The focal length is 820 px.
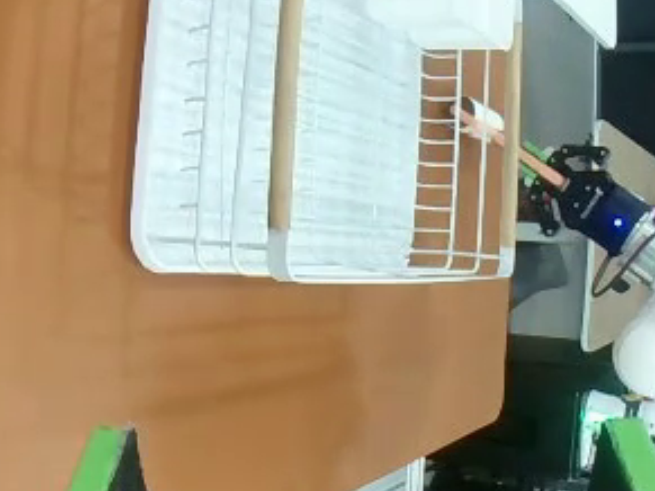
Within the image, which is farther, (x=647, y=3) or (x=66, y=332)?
(x=647, y=3)

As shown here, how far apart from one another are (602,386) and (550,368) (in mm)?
165

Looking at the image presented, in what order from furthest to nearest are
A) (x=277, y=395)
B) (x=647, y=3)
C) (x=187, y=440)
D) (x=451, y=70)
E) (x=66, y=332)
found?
(x=647, y=3)
(x=451, y=70)
(x=277, y=395)
(x=187, y=440)
(x=66, y=332)

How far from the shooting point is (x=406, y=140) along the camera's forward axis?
0.897m

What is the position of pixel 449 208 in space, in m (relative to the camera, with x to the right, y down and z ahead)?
(0.150, -0.046, 1.003)

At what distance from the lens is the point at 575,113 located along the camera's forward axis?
2369 mm

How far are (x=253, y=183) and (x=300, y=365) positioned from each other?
179mm

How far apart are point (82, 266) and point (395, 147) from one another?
0.447 meters

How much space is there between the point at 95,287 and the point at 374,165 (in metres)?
0.388

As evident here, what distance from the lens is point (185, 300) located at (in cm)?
60.6

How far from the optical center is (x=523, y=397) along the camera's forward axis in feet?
7.474

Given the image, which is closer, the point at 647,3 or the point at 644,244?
the point at 644,244

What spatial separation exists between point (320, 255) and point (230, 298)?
0.132 m

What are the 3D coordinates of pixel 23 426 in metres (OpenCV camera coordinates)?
(-0.190, 0.113, 0.478)

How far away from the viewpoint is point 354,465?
83.6 centimetres

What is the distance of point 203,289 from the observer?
622 millimetres

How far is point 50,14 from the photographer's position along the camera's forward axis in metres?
0.478

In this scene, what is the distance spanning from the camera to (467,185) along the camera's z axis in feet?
3.510

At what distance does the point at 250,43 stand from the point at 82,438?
31.8 cm

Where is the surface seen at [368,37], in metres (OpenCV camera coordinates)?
(0.041, -0.213, 0.816)

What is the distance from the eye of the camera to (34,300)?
0.484m

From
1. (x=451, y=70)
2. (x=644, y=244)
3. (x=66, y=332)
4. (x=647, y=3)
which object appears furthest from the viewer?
(x=647, y=3)
